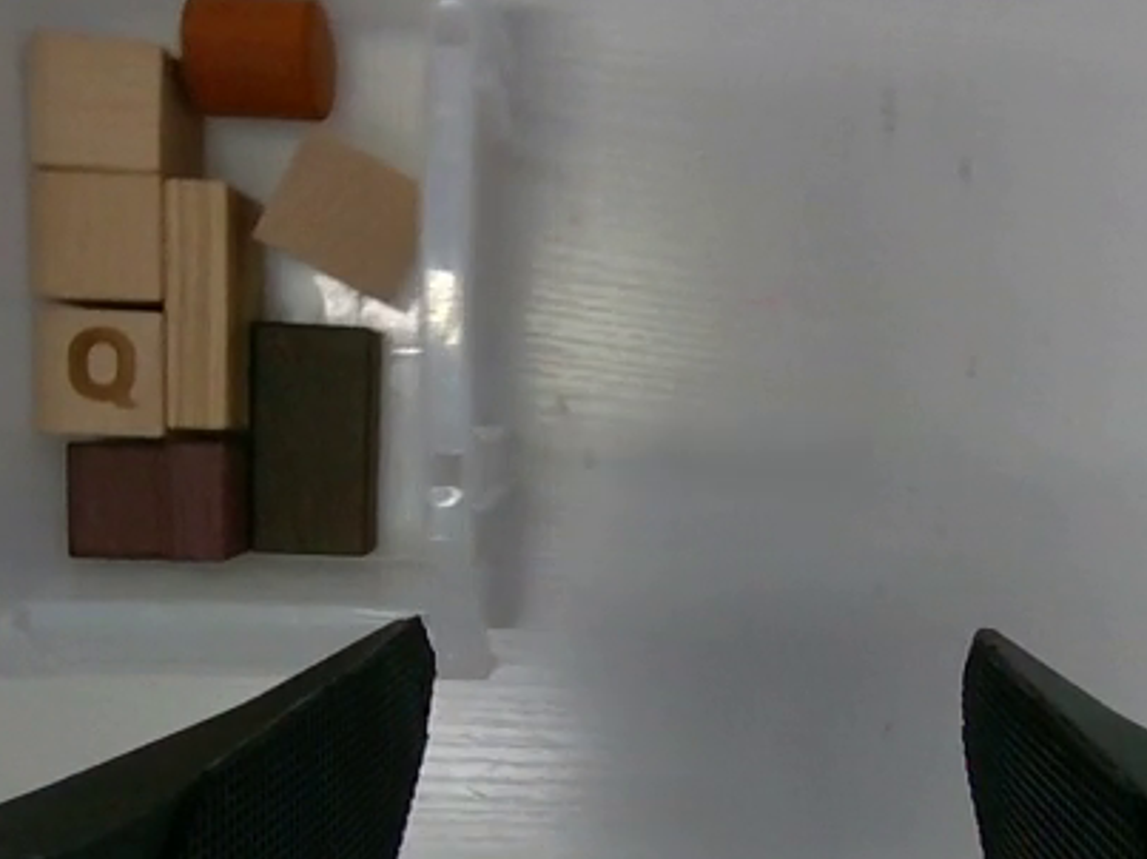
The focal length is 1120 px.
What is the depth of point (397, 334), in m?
0.299
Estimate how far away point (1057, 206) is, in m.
0.316
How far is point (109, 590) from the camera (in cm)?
27.2
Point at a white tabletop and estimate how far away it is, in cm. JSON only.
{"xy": [1108, 251], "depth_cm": 31.9}
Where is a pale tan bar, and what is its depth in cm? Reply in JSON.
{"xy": [203, 302], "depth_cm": 26.5}
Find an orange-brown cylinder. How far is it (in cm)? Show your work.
Position in the image: (257, 55)
Opposite edges: (180, 55), (334, 55)
Span in the image = 334 − 180 = 154 px
True span ≈ 3.5 cm
Depth = focal length × true span / span in the image = 1120 × 3.5 / 154 = 25.5 cm
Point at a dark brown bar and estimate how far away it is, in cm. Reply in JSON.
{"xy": [314, 439], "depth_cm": 28.5}
